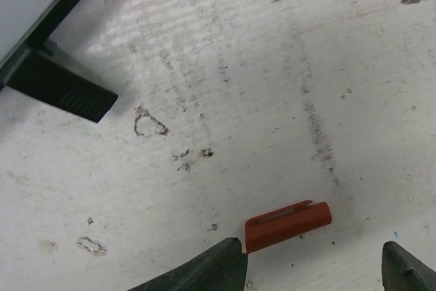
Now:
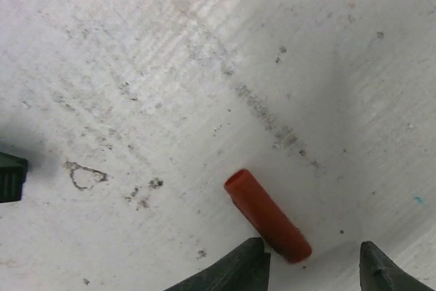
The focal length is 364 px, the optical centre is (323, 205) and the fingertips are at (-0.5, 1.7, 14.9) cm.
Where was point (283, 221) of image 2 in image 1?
[295, 220]
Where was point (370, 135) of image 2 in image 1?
[381, 174]
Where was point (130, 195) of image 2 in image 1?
[179, 155]
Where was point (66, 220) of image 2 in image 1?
[106, 157]
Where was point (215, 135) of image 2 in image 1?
[273, 132]
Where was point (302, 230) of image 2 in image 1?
[304, 233]
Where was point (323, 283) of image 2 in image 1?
[300, 284]
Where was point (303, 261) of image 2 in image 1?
[294, 259]
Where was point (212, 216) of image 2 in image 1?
[239, 197]
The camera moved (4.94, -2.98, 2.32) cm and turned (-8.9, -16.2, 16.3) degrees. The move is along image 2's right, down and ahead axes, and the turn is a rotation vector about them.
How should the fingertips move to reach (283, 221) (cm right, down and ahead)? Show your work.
Match in image 1: (295, 220)
Lens distortion: small
Without the rotation = (295, 220) rotated by (8.9, 16.2, -16.3) degrees = (395, 156)
Parallax in x = 395 - 283 = 112 px
Pixels from centre = 395 - 323 = 72 px
Depth = (focal length · move right - pixels from centre · move ahead) / parallax = (364 · 4.94 - 72 · 2.32) / 112 = (1798.16 - 167.04) / 112 = 1631.12 / 112 = 14.6 cm
Right of the camera = (x - centre x) · depth / focal length = (283 - 323) · 14.6 / 364 = -1.6 cm
Down from the camera = (y - centre y) · depth / focal length = (221 - 205) · 14.6 / 364 = 0.6 cm
From the fingertips = (right, down, depth) - fingertips = (-1.6, 0.6, 14.6) - (-0.5, 1.7, 14.9) = (-1.1, -1.1, -0.3) cm
Between the fingers? maybe
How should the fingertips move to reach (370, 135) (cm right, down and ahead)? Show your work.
Match in image 1: (381, 174)
Lens distortion: small
Without the rotation = (381, 174) rotated by (8.9, 16.2, -16.3) degrees = (475, 78)
Parallax in x = 475 - 370 = 105 px
Pixels from centre = 475 - 323 = 152 px
Depth = (focal length · move right - pixels from centre · move ahead) / parallax = (364 · 4.94 - 152 · 2.32) / 105 = (1798.16 - 352.64) / 105 = 1445.52 / 105 = 13.8 cm
Right of the camera = (x - centre x) · depth / focal length = (370 - 323) · 13.8 / 364 = 1.8 cm
Down from the camera = (y - centre y) · depth / focal length = (135 - 205) · 13.8 / 364 = -2.7 cm
From the fingertips = (right, down, depth) - fingertips = (1.8, -2.7, 13.8) - (-0.5, 1.7, 14.9) = (2.3, -4.4, -1.1) cm
Between the fingers? no
